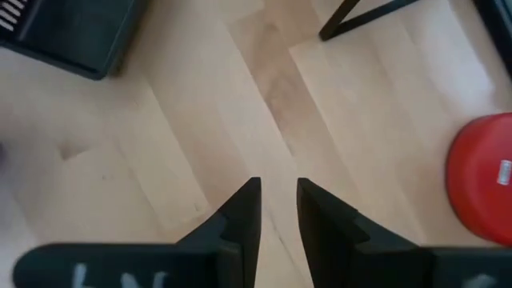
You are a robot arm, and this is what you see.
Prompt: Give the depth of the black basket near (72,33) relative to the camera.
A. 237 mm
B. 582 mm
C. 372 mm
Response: A. 237 mm

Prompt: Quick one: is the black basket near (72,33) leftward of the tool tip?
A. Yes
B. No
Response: A. Yes

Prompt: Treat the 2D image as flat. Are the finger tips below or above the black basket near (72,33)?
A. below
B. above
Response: A. below

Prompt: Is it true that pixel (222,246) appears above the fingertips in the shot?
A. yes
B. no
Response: B. no

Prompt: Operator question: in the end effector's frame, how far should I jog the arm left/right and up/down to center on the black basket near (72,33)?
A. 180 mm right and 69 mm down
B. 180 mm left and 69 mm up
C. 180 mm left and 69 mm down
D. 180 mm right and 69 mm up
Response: B. 180 mm left and 69 mm up

